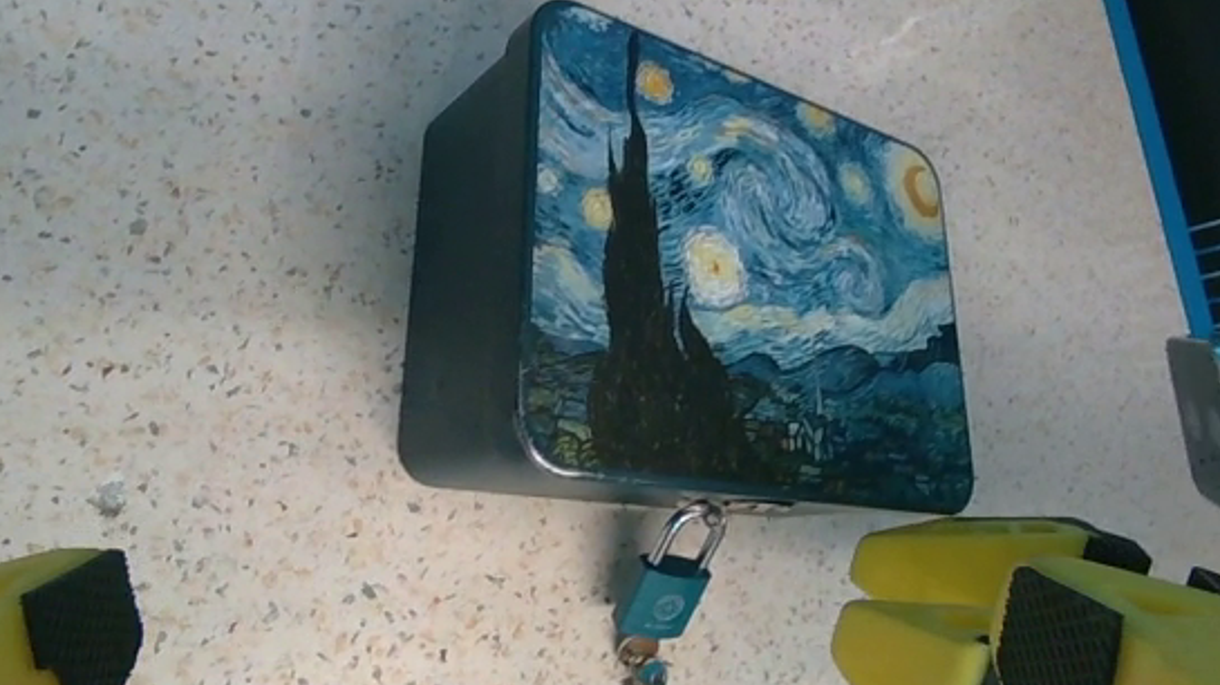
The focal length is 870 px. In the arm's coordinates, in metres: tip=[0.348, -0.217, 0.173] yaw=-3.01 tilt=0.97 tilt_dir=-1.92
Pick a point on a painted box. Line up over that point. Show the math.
Painted box: at (771, 280)
Where the gripper would land: (200, 590)
Gap right in the picture ≈ 0.128 m
Gap up in the picture ≈ 0.086 m
Picture right, in the arm's axes = (cos(yaw), sin(yaw)) = (cos(-3.01), sin(-3.01)) = (-0.991, -0.131)
Picture up, in the arm's axes = (-sin(yaw), cos(yaw)) = (0.131, -0.991)
Move = gap right * picture right + gap up * picture up = 0.128 * (-0.991, -0.131) + 0.086 * (0.131, -0.991) = (-0.116, -0.102) m
Goal = tip + move = (0.348, -0.217) + (-0.116, -0.102) = (0.232, -0.319) m
Length of the move = sqrt((-0.116)^2 + (-0.102)^2) = 0.154 m
Lined up to begin with (within 0.02 m)? 0.154 >= 0.02, so no
